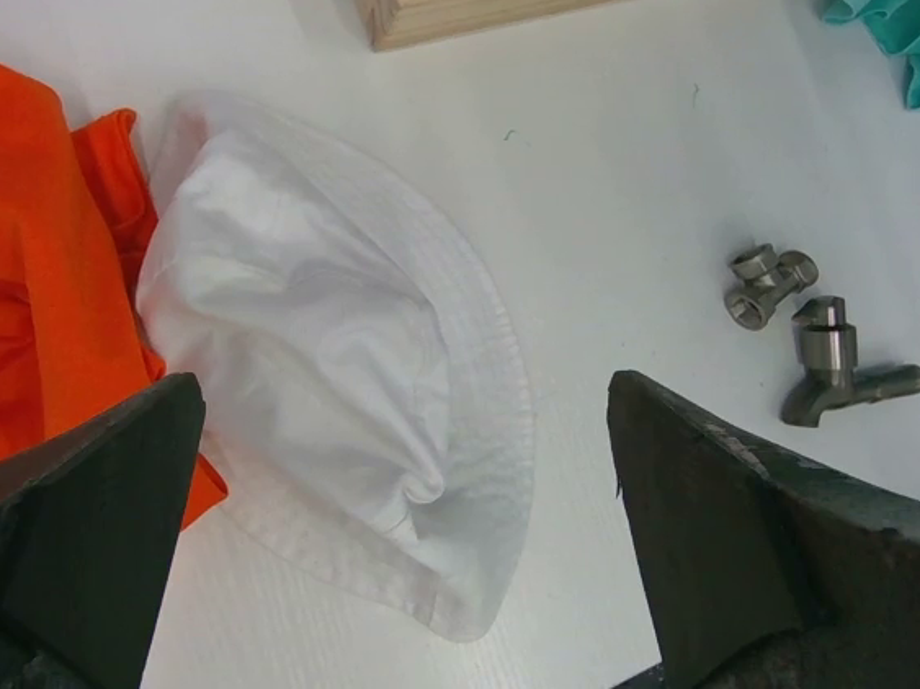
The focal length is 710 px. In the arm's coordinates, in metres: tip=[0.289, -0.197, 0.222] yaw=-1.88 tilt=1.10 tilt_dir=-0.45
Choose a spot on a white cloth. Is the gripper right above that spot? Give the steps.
White cloth: at (317, 296)
Spot straight below the gripper: (317, 412)
Gap right in the image ~ 0.000 m
Gap up in the image ~ 0.046 m
Image right, in the arm's axes = (cos(yaw), sin(yaw)) = (cos(-1.88), sin(-1.88)) = (-0.304, -0.953)
Image up, in the arm's axes = (-sin(yaw), cos(yaw)) = (0.953, -0.304)
Move = gap right * image right + gap up * image up = 0.000 * (-0.304, -0.953) + 0.046 * (0.953, -0.304) = (0.044, -0.014) m
Target = tip + move = (0.289, -0.197) + (0.044, -0.014) = (0.333, -0.211) m
Length of the move = sqrt(0.044**2 + (-0.014)**2) = 0.046 m
Lined up (within 0.02 m)? 0.046 >= 0.02, so no
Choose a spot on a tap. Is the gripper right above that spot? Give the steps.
Tap: at (837, 386)
Spot straight below the gripper: (317, 412)
Gap right in the image ~ 0.321 m
Gap up in the image ~ 0.017 m
Image right, in the arm's axes = (cos(yaw), sin(yaw)) = (cos(-1.88), sin(-1.88)) = (-0.304, -0.953)
Image up, in the arm's axes = (-sin(yaw), cos(yaw)) = (0.953, -0.304)
Move = gap right * image right + gap up * image up = 0.321 * (-0.304, -0.953) + 0.017 * (0.953, -0.304) = (-0.081, -0.311) m
Target = tip + move = (0.289, -0.197) + (-0.081, -0.311) = (0.208, -0.508) m
Length of the move = sqrt((-0.081)**2 + (-0.311)**2) = 0.321 m
Lined up (within 0.02 m)? 0.321 >= 0.02, so no
